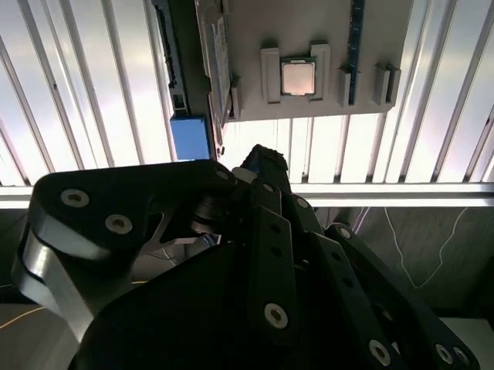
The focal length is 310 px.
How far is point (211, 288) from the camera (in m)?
0.07
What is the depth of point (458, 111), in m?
0.33
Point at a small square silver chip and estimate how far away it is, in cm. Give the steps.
Pixel: (297, 76)
Endpoints: (298, 61), (298, 95)
Size in pixels = 95 - 61 = 34 px
True size ≈ 3.2 cm
Depth = focal length × true size / size in pixels = 310 × 3.2 / 34 = 29.2 cm
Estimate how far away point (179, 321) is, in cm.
6.1
